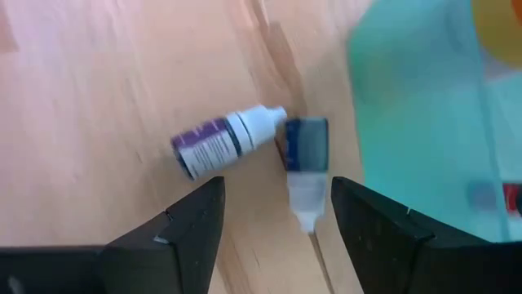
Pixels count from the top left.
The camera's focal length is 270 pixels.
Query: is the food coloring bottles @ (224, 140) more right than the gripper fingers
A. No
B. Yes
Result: A.
